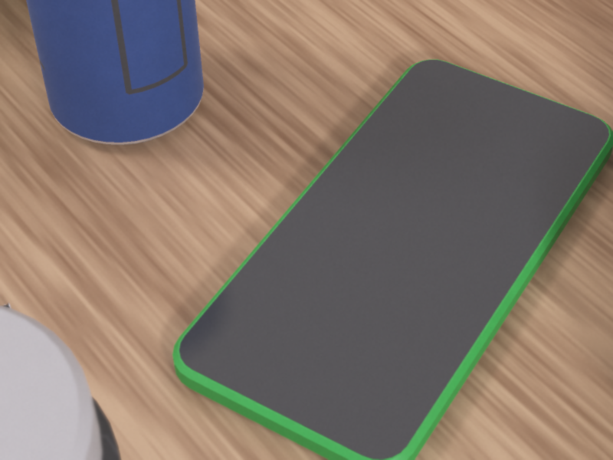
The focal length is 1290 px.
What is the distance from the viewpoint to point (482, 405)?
14.03 inches

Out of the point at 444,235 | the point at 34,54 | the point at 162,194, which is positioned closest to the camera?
the point at 444,235

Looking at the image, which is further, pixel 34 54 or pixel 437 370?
pixel 34 54

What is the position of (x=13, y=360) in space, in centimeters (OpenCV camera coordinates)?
(-5.0, 2.2, 22.1)

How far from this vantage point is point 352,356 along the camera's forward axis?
359 mm

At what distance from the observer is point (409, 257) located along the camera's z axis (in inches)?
15.08

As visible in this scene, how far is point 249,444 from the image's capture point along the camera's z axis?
0.349 metres

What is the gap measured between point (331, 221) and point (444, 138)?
0.052 metres

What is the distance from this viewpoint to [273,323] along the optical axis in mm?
367

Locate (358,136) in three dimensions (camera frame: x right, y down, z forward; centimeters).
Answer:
(1.7, -3.0, 41.9)

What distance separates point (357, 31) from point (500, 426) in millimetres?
175

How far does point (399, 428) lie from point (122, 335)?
88 millimetres

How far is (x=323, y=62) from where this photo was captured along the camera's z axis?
45.7 cm

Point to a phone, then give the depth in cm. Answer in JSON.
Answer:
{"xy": [395, 264], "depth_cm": 38.1}

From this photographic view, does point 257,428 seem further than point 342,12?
No

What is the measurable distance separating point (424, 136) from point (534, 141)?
3.5 cm

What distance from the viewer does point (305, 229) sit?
1.284ft

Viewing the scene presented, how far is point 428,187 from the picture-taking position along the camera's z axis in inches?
15.85
